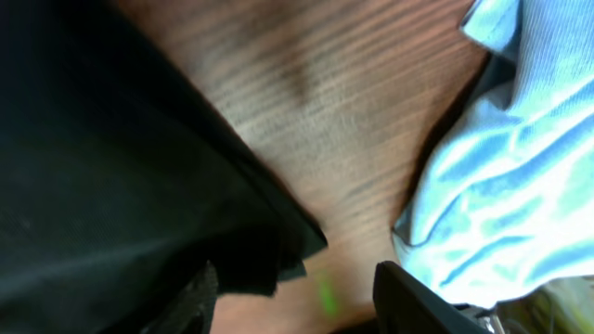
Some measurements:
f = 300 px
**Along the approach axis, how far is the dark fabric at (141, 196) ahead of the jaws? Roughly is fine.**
1 in

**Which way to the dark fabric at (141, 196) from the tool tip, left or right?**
Left

